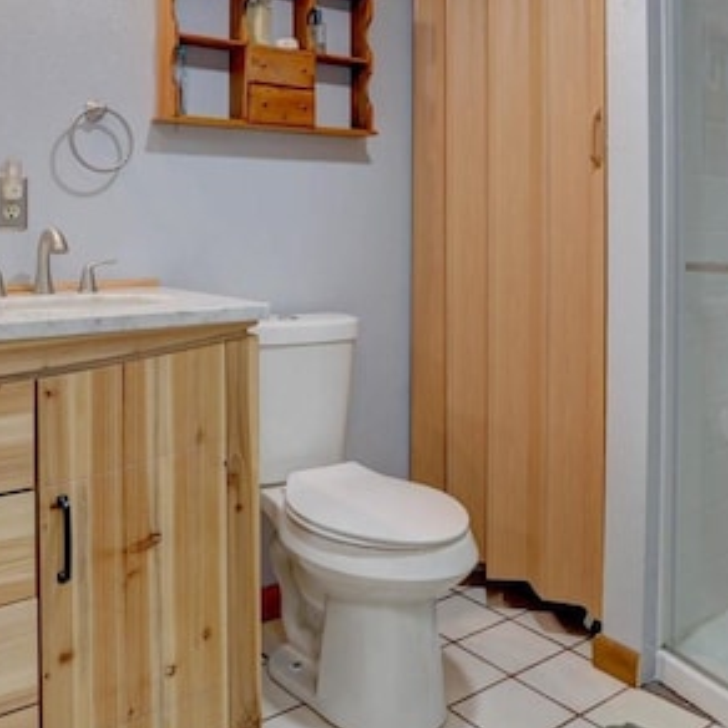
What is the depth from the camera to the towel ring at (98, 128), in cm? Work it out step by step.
Edge pixels: (73, 118), (129, 162)
Real span across the line of sight ≈ 17.8 cm
Apparent span = √((129 - 73)² + (162 - 118)²) = 71 px
Focal length ≈ 820 px
Distance from the camera = focal length × real span / apparent span = 820 × 17.8 / 71 = 205.6 cm
